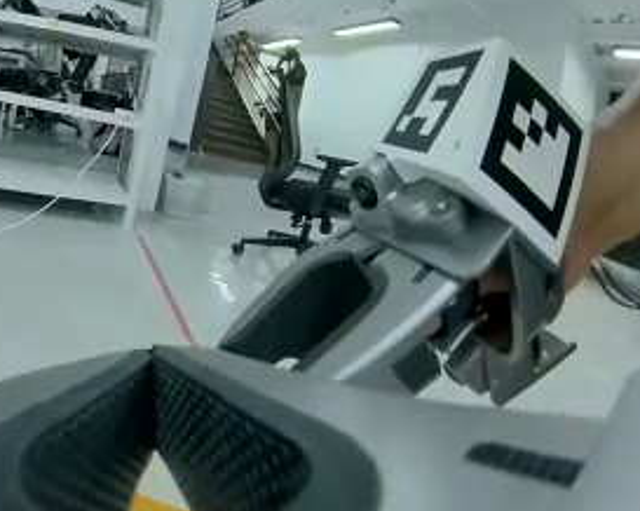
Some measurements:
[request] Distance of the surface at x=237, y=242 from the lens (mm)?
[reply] 2288mm, roughly.
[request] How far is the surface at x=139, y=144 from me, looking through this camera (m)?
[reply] It's roughly 1.765m from the lens.
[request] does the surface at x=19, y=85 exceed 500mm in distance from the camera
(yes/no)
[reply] yes
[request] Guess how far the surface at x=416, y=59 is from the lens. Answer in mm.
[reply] Maybe 4682mm.
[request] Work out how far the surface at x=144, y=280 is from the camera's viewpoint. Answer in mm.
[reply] Its depth is about 1380mm.
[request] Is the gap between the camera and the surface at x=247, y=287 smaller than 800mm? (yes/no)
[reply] no
